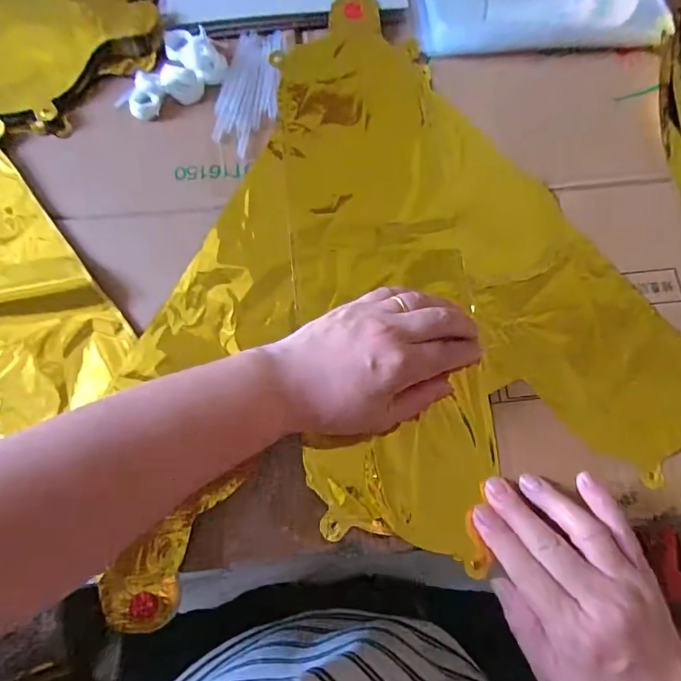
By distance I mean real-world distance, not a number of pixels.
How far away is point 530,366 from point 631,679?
182mm

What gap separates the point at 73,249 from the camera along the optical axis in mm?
343

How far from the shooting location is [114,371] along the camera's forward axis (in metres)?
0.312

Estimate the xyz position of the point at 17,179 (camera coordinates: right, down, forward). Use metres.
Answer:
(-0.244, -0.121, 0.363)

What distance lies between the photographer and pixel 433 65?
40.8 cm

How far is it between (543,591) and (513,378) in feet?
0.434

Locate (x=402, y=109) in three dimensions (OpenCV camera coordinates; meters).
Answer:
(0.051, -0.190, 0.392)

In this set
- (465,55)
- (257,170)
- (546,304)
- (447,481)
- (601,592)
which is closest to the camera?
(601,592)

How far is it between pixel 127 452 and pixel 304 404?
3.78 inches

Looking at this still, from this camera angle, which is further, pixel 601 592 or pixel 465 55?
pixel 465 55

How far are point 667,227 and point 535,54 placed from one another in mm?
193

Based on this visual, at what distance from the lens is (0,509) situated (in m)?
0.203

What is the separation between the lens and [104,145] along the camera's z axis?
380 mm

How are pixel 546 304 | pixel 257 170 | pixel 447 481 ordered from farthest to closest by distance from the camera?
1. pixel 257 170
2. pixel 546 304
3. pixel 447 481

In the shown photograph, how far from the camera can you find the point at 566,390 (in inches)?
12.54

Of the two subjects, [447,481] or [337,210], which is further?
[337,210]

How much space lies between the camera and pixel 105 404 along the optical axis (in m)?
0.234

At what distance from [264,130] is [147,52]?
0.414 feet

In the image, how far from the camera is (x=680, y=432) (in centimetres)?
31.5

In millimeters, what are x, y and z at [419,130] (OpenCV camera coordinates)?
(64, -169, 384)

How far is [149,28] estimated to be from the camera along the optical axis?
0.406 meters

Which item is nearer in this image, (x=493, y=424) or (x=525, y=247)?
(x=493, y=424)

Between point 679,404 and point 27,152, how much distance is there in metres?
0.517
